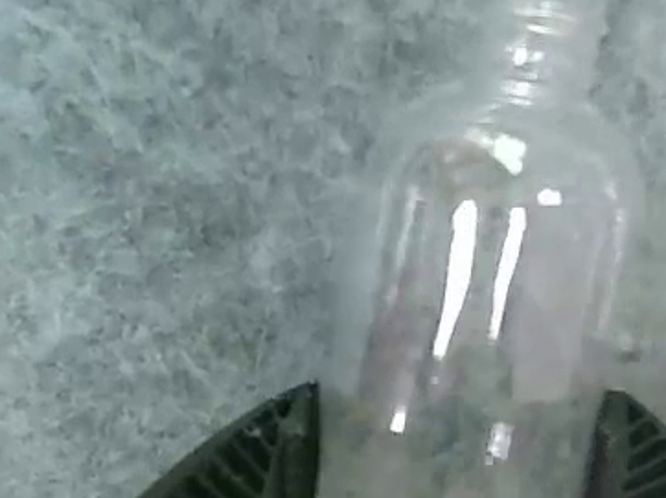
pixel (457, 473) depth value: 5.5 in
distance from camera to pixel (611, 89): 5.7 in
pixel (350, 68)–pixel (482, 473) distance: 2.9 in
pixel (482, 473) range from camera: 5.5 in
